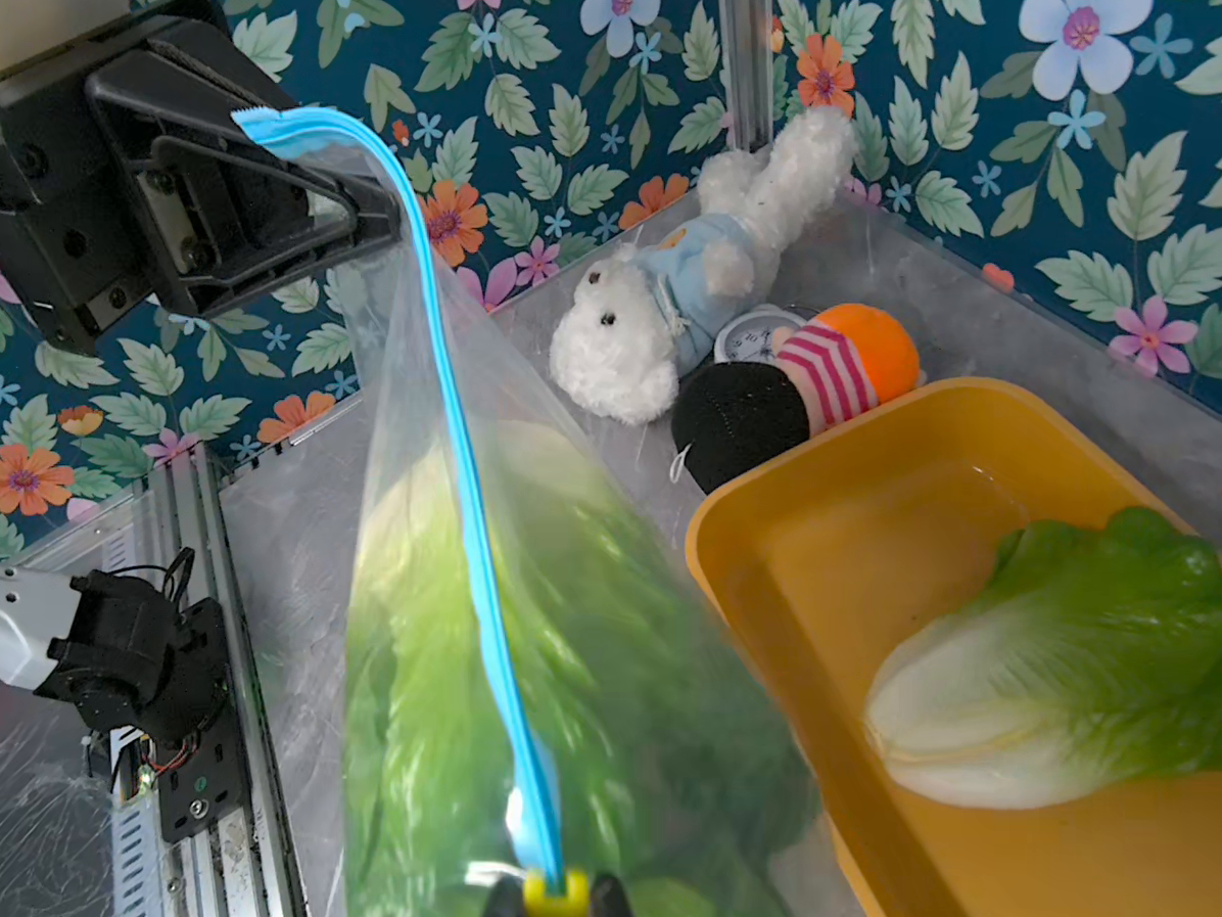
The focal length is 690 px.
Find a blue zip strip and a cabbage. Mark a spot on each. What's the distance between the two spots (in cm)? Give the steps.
Blue zip strip: at (310, 129), depth ≈ 17.4 cm
Cabbage: at (1079, 683), depth ≈ 33.2 cm
Difference in the image plane ≈ 36.0 cm
Depth difference = 33.2 - 17.4 = 15.8 cm
Distance = √(difference in the image plane² + depth difference²) = √(36.0² + 15.8²) = 39.3 cm
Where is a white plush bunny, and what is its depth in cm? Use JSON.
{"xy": [657, 300], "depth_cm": 56.7}
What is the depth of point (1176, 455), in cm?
46.9
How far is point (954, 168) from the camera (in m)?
0.579
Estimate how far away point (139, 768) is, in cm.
56.8
